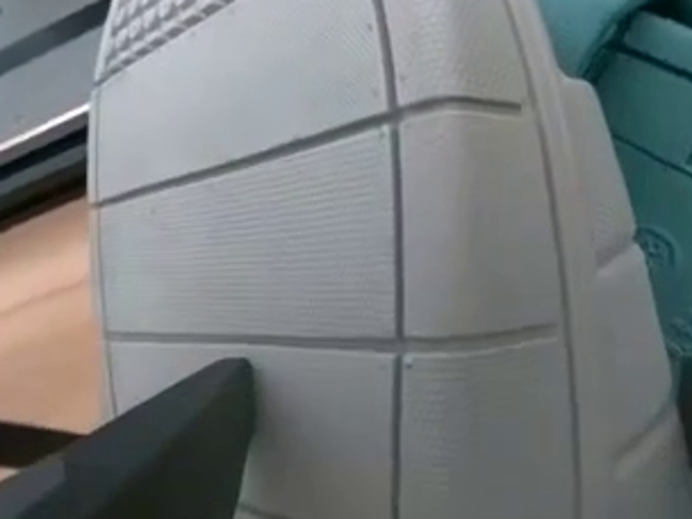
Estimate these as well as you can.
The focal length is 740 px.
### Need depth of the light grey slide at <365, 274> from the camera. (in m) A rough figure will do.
Around 0.09 m.

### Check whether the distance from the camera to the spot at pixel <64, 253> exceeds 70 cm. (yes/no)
No.

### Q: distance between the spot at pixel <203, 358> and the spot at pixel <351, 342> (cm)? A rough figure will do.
About 3 cm.

